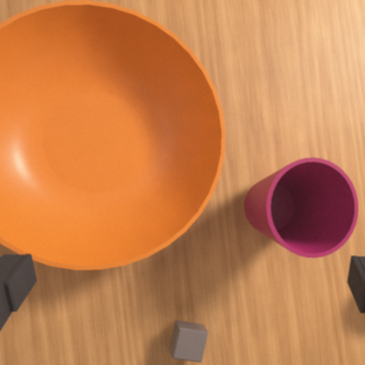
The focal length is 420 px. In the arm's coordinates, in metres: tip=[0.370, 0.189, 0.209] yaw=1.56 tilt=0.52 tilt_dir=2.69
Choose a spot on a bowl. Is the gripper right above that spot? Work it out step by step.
Bowl: at (83, 135)
Spot straight below the gripper: (150, 230)
Offset right in the image ≈ -0.053 m
Offset up in the image ≈ 0.074 m
Image right, in the arm's axes = (cos(yaw), sin(yaw)) = (cos(1.56), sin(1.56)) = (0.011, 1.000)
Image up, in the arm's axes = (-sin(yaw), cos(yaw)) = (-1.000, 0.011)
Move = offset right * image right + offset up * image up = -0.053 * (0.011, 1.000) + 0.074 * (-1.000, 0.011) = (-0.075, -0.052) m
New position = tip + move = (0.370, 0.189) + (-0.075, -0.052) = (0.295, 0.137) m
Length of the move = sqrt((-0.075)^2 + (-0.052)^2) = 0.091 m
Lined up (within 0.02 m)? 0.091 >= 0.02, so no
